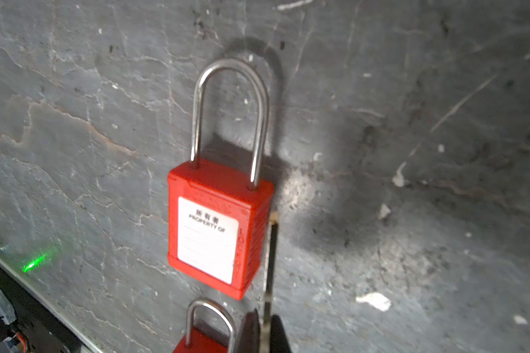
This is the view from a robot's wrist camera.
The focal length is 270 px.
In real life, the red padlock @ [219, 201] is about 3.3 inches long.
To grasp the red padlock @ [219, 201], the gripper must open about 1.5 inches.
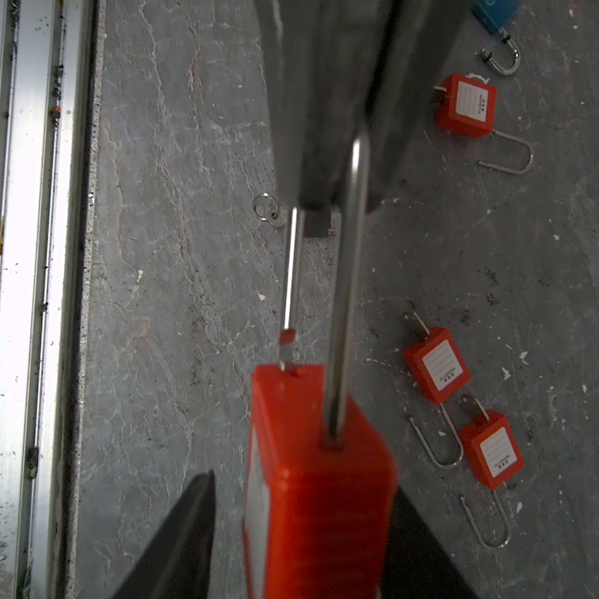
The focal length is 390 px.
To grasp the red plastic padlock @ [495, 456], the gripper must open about 1.7 inches.
